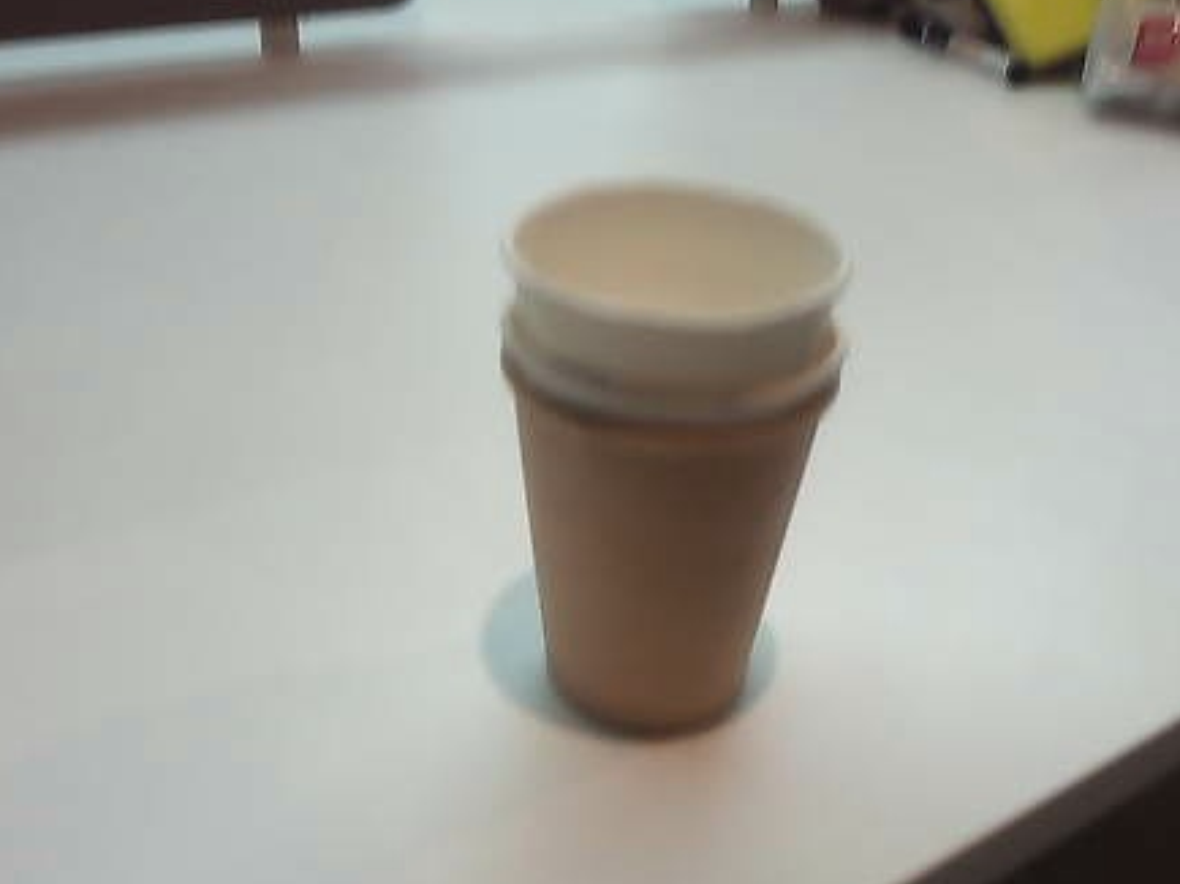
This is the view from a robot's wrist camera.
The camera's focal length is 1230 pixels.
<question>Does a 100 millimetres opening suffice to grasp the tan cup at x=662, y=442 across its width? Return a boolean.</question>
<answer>True</answer>
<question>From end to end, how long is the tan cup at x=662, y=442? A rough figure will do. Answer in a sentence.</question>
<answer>End to end, the tan cup at x=662, y=442 spans about 131 millimetres.</answer>
